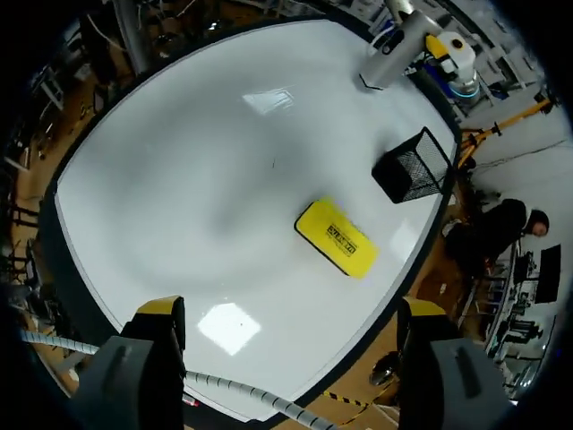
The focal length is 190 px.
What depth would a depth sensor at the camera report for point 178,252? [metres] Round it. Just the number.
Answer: 0.20
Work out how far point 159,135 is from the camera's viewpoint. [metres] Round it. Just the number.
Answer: 0.20
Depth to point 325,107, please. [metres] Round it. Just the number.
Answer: 0.27
